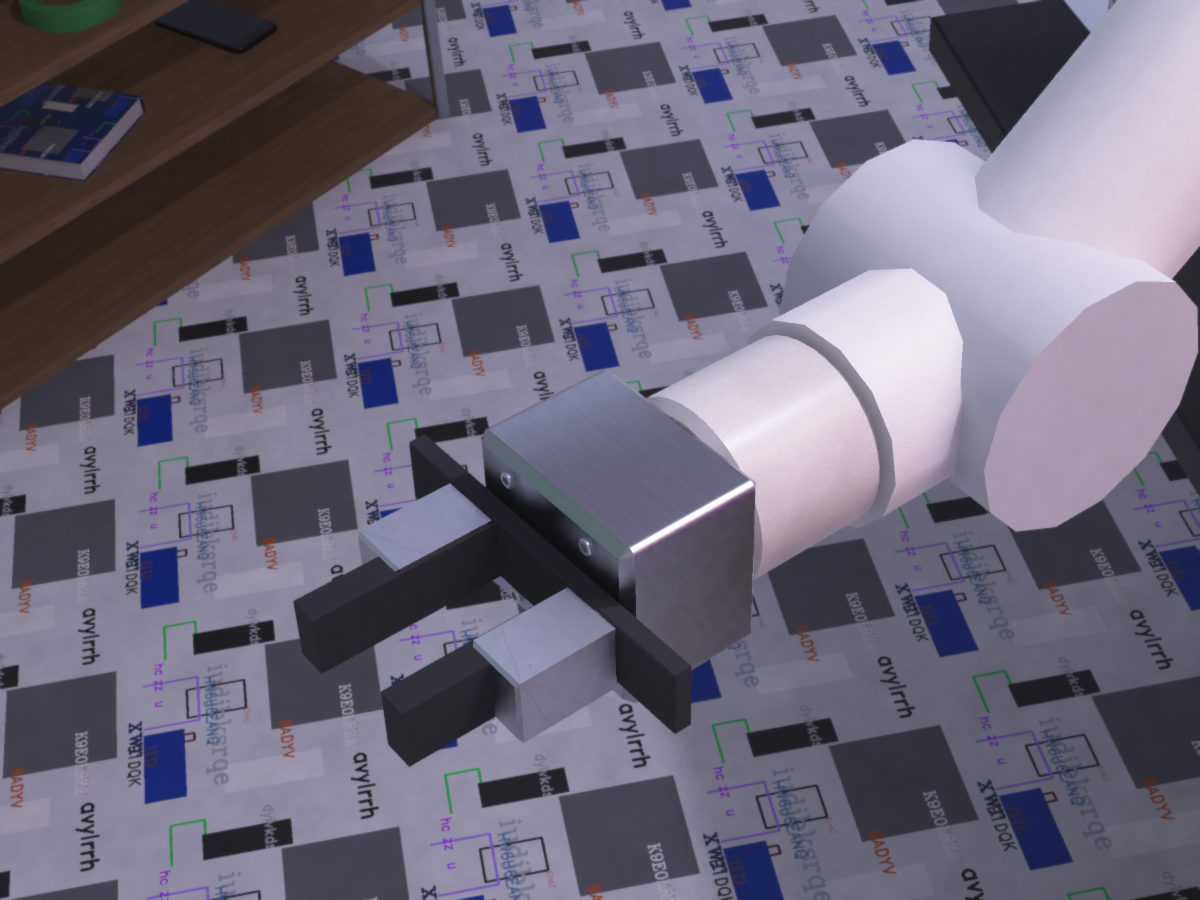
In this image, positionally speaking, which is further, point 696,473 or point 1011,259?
point 1011,259

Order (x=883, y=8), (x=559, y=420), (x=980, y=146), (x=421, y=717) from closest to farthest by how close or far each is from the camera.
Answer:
(x=421, y=717) < (x=559, y=420) < (x=980, y=146) < (x=883, y=8)

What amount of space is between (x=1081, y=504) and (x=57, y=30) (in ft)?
5.473

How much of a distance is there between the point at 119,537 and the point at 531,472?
153.1cm

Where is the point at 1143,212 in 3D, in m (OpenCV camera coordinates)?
(0.155, -0.068, 0.570)

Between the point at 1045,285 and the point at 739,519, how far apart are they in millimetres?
116

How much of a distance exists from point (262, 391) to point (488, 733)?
0.551 metres

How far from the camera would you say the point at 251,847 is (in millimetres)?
1688

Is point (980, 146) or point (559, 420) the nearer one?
point (559, 420)

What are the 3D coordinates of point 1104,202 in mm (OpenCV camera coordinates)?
(144, -71, 568)

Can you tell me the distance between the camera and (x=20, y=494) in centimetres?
203.6

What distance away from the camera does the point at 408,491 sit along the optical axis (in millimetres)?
2004

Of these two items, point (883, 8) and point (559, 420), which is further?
point (883, 8)

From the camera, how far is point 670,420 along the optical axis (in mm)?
535

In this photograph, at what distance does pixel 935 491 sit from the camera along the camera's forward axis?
1.957 metres

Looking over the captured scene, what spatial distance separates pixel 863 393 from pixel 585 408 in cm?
7.8

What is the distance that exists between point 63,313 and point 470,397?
492 mm

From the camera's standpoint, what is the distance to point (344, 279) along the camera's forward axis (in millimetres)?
2274

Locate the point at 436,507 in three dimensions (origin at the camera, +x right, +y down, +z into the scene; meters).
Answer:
(-0.044, 0.015, 0.538)

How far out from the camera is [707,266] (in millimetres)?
2250

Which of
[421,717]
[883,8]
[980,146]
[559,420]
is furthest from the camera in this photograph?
[883,8]

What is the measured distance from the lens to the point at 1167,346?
1.918 ft

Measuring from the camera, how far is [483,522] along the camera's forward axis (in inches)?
20.97
